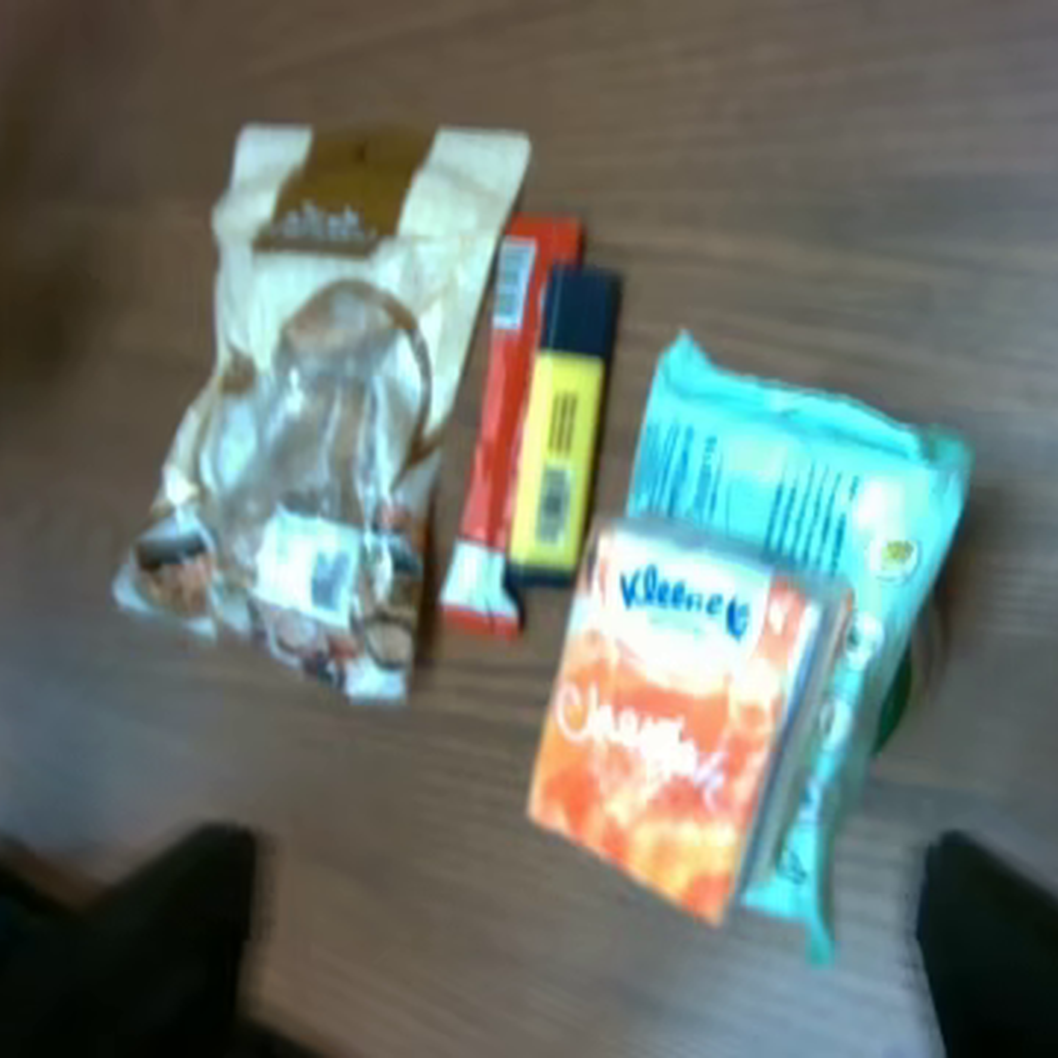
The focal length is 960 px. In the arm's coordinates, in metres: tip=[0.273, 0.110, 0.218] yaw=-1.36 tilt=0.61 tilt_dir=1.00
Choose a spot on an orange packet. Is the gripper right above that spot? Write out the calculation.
Orange packet: at (706, 633)
Spot straight below the gripper: (834, 689)
Error right in the image ≈ -0.022 m
Error up in the image ≈ 0.012 m
Image right, in the arm's axes = (cos(yaw), sin(yaw)) = (cos(-1.36), sin(-1.36)) = (0.209, -0.978)
Image up, in the arm's axes = (-sin(yaw), cos(yaw)) = (0.978, 0.209)
Move = error right × image right + error up × image up = -0.022 × (0.209, -0.978) + 0.012 × (0.978, 0.209) = (0.007, 0.024) m
Target = tip + move = (0.273, 0.110) + (0.007, 0.024) = (0.280, 0.134) m
Distance to move = √(0.007² + 0.024²) = 0.025 m
Lined up (within 0.02 m)? 0.025 ≥ 0.02, so no
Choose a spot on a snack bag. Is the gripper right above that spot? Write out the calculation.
Snack bag: at (277, 559)
Spot straight below the gripper: (834, 689)
Error right in the image ≈ -0.240 m
Error up in the image ≈ 0.017 m
Image right, in the arm's axes = (cos(yaw), sin(yaw)) = (cos(-1.36), sin(-1.36)) = (0.209, -0.978)
Image up, in the arm's axes = (-sin(yaw), cos(yaw)) = (0.978, 0.209)
Move = error right × image right + error up × image up = -0.240 × (0.209, -0.978) + 0.017 × (0.978, 0.209) = (-0.034, 0.238) m
Target = tip + move = (0.273, 0.110) + (-0.034, 0.238) = (0.239, 0.348) m
Distance to move = √((-0.034)² + 0.238²) = 0.240 m
Lined up (within 0.02 m)? 0.240 ≥ 0.02, so no
